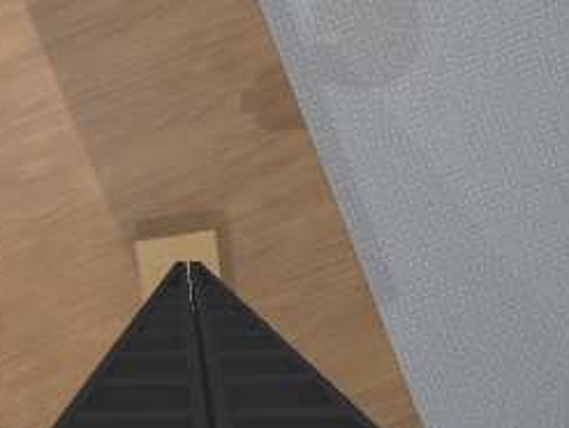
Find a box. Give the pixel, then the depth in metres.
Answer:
(172, 246), 0.456 metres

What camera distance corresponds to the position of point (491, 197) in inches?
56.36

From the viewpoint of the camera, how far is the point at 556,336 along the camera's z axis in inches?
62.14

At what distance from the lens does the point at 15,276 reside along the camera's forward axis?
491 mm

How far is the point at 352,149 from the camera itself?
4.272 feet

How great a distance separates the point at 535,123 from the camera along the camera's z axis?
1412 mm

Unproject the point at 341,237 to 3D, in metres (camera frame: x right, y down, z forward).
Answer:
(0.054, 0.021, 0.575)

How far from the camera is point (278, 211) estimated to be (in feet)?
1.802

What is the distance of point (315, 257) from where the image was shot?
1.881 feet

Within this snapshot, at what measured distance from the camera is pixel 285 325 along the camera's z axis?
1.914ft
